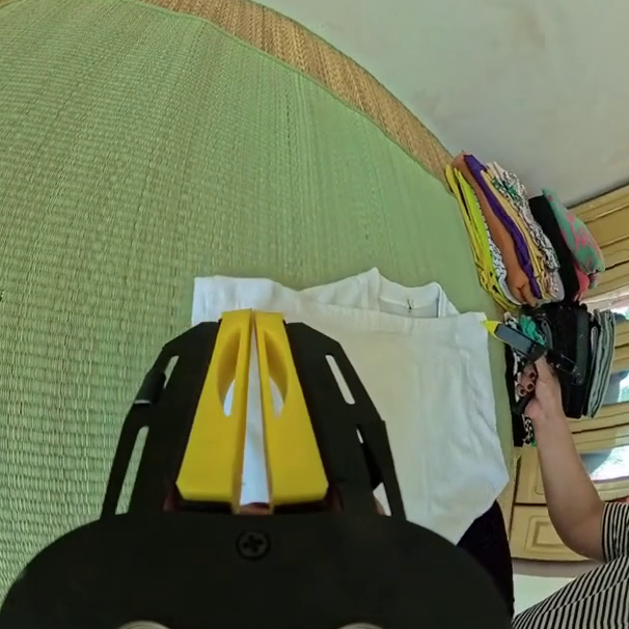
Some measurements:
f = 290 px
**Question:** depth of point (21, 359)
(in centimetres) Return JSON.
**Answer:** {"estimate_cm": 13.8}

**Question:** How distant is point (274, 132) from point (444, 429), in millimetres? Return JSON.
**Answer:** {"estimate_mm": 535}

